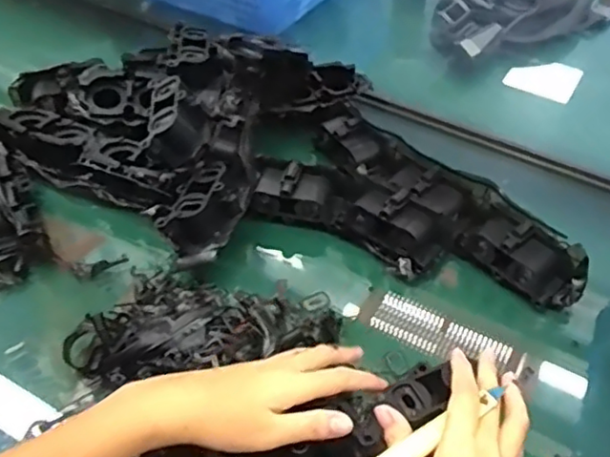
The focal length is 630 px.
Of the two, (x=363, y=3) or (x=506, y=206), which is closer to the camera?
(x=506, y=206)

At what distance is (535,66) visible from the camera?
3.201 feet

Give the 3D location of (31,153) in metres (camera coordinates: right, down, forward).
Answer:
(-0.263, -0.073, 0.632)

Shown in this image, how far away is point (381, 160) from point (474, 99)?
42.4 centimetres

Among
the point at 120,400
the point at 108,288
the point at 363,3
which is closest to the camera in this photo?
the point at 120,400

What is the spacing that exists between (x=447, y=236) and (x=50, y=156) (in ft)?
1.27

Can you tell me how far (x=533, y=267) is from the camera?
532 mm

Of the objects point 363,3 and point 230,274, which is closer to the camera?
point 230,274

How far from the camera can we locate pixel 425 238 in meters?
0.56

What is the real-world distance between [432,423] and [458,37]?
22.09 inches

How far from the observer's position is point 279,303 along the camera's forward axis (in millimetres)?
523

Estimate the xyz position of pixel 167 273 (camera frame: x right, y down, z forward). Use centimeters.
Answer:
(-11.6, 3.8, 54.9)

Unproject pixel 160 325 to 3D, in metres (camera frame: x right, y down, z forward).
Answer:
(-0.110, 0.075, 0.495)

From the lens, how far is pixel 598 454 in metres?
0.57

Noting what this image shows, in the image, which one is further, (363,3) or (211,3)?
(363,3)

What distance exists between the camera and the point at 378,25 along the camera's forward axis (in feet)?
3.42

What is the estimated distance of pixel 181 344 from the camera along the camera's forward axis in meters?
0.49

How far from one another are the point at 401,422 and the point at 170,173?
0.32 m

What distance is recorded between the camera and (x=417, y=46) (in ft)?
3.39

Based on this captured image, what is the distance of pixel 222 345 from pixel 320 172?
0.20 metres

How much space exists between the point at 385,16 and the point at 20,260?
0.72 m

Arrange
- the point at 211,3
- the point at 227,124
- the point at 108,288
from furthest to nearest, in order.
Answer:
the point at 211,3 → the point at 227,124 → the point at 108,288

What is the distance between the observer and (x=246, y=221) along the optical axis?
2.003ft
